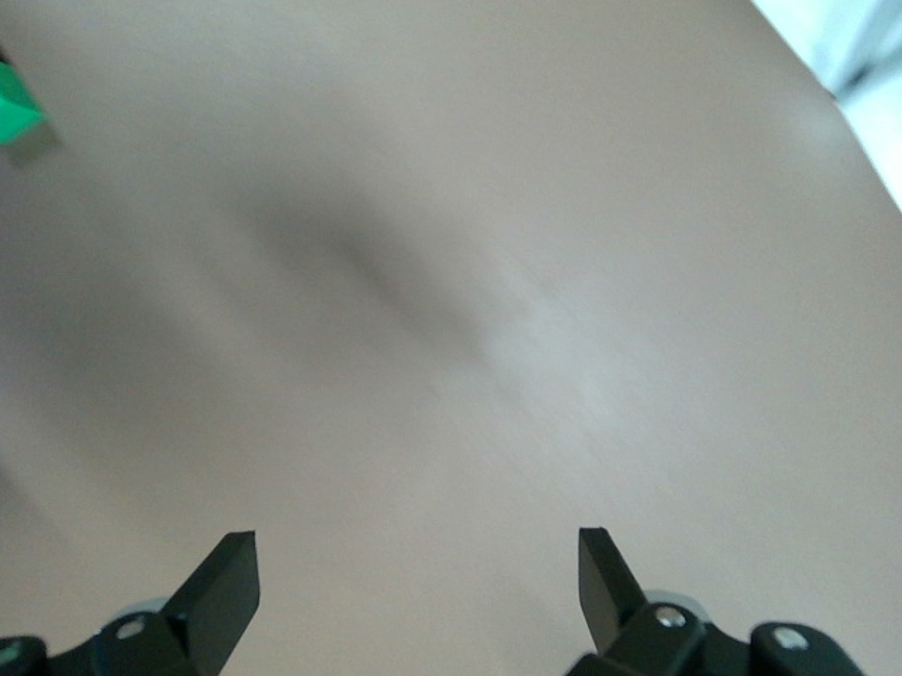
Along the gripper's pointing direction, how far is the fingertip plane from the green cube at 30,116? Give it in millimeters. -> 198
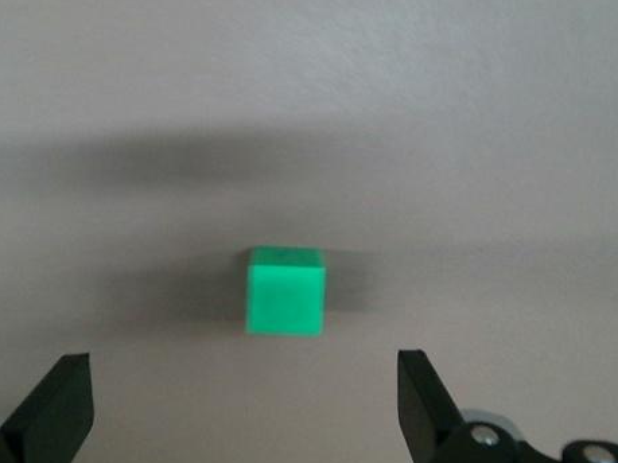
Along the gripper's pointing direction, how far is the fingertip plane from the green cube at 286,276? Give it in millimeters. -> 84
